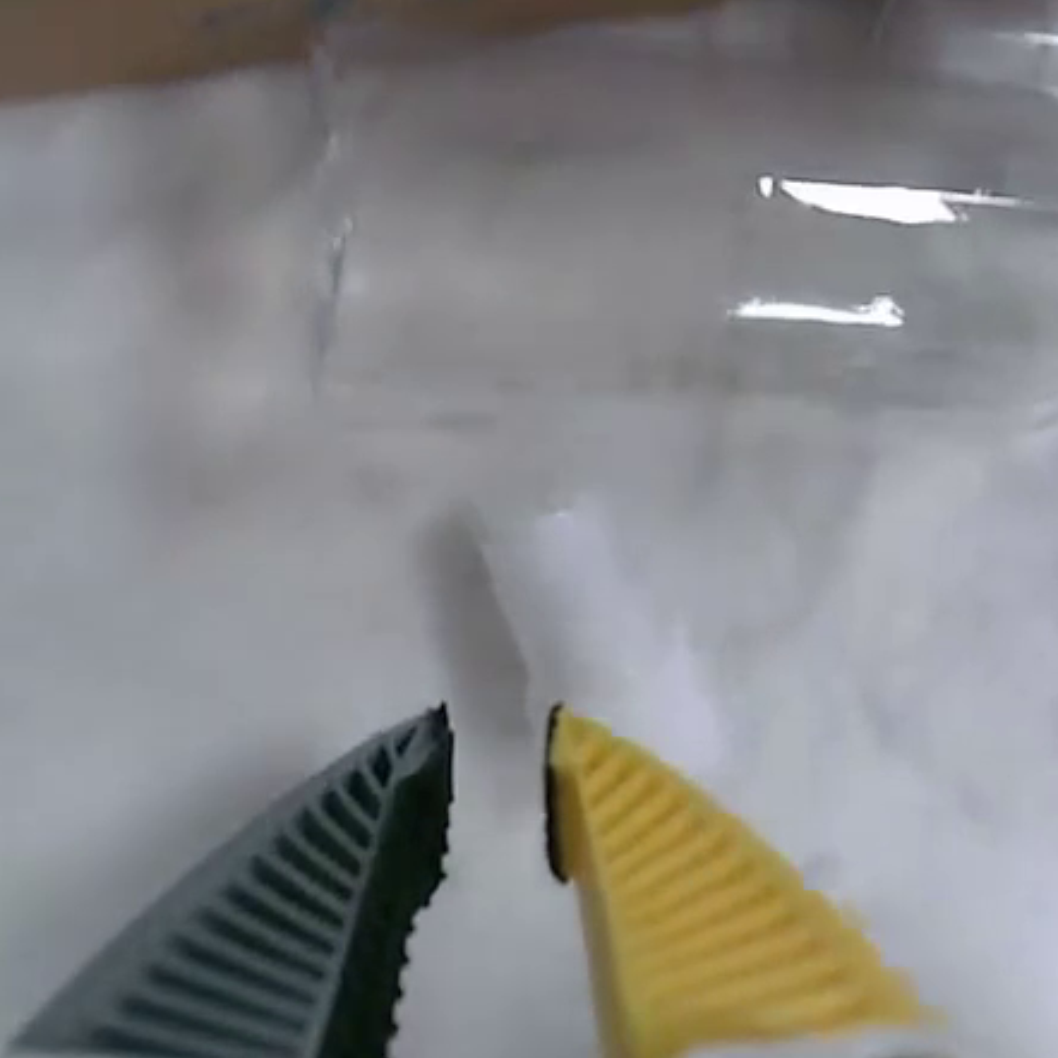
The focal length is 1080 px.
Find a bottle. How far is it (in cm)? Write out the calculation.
Pixel: (586, 217)
Edges: (747, 391), (759, 63)
Span in the image = sqrt((759 - 747)**2 + (391 - 63)**2) = 328 px
Actual span ~ 4.7 cm
Distance = focal length * actual span / span in the image = 1080 * 4.7 / 328 = 15.5 cm
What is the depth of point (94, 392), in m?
0.148
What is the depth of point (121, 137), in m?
0.143
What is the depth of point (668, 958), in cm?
8.5
